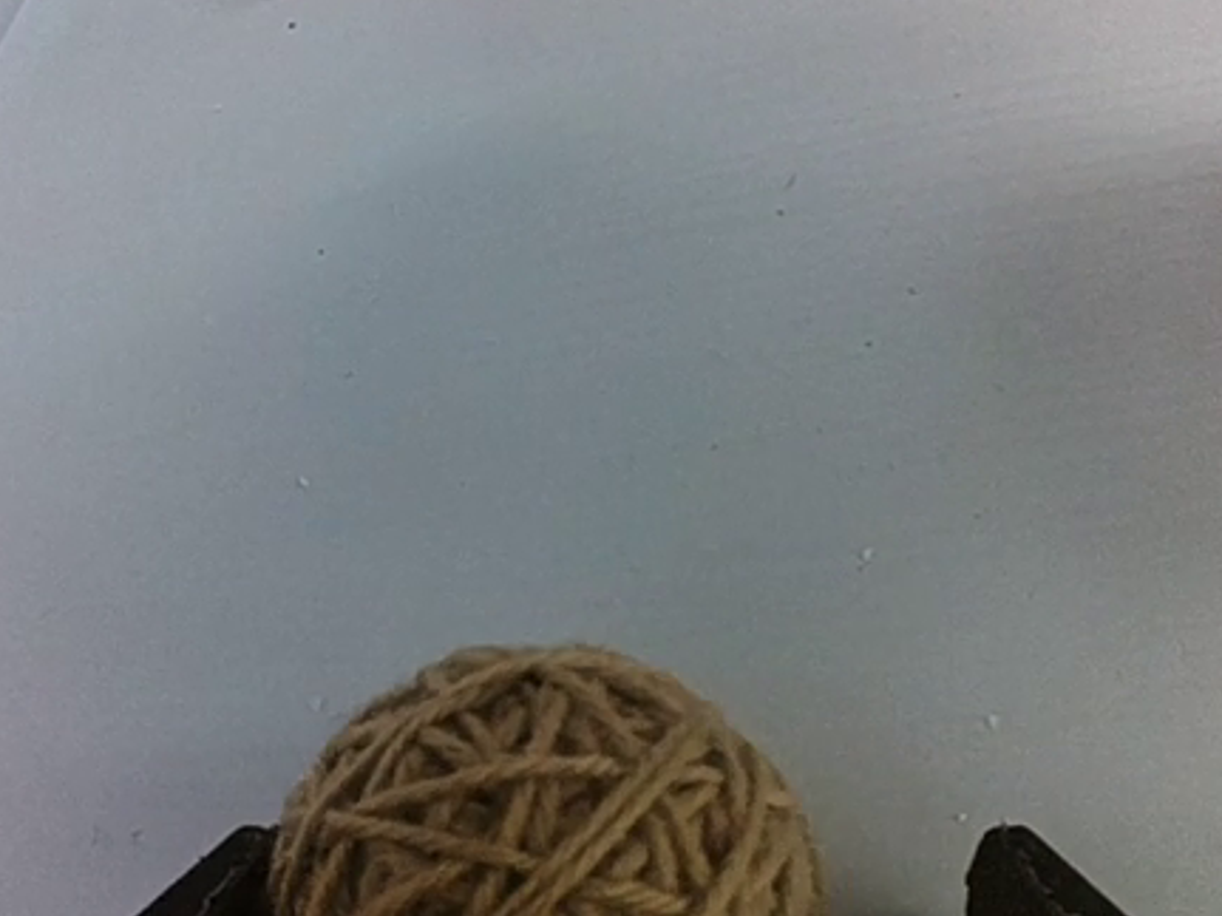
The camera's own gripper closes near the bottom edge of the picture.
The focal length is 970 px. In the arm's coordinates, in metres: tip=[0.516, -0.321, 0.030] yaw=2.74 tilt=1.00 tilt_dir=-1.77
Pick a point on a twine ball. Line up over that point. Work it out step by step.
Twine ball: pixel (542, 874)
Where the gripper would land: (638, 888)
Error right in the image ≈ 0.000 m
Error up in the image ≈ 0.001 m
Image right, in the arm's axes = (cos(yaw), sin(yaw)) = (cos(2.74), sin(2.74)) = (-0.920, 0.391)
Image up, in the arm's axes = (-sin(yaw), cos(yaw)) = (-0.391, -0.920)
Move = error right × image right + error up × image up = 0.000 × (-0.920, 0.391) + 0.001 × (-0.391, -0.920) = (0.000, -0.001) m
Goal = tip + move = (0.516, -0.321) + (0.000, -0.001) = (0.516, -0.322) m
Length of the move = √(0.000² + (-0.001)²) = 0.001 m
Lined up to begin with (within 0.02 m)? 0.001 < 0.02, so yes
